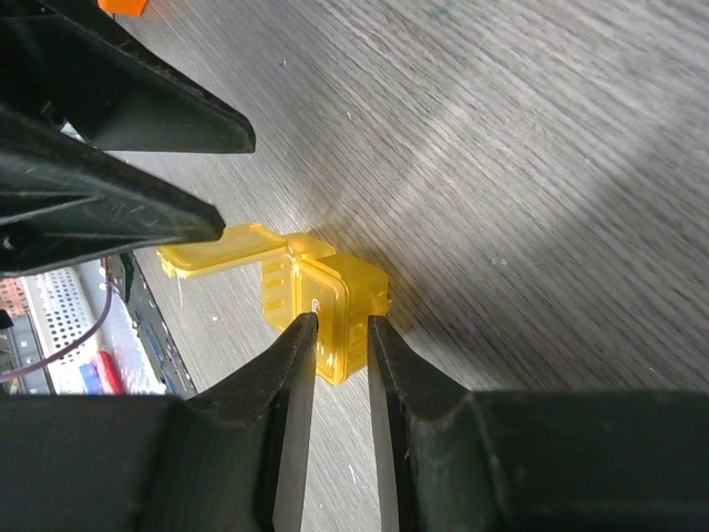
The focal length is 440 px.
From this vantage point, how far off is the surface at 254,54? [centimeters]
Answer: 19 centimeters
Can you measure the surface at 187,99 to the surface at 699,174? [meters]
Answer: 0.14 meters
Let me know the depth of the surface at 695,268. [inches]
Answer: 3 inches
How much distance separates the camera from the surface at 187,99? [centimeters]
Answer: 15 centimeters
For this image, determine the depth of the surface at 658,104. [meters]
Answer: 0.08 meters
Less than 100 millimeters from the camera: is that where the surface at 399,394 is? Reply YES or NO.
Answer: YES
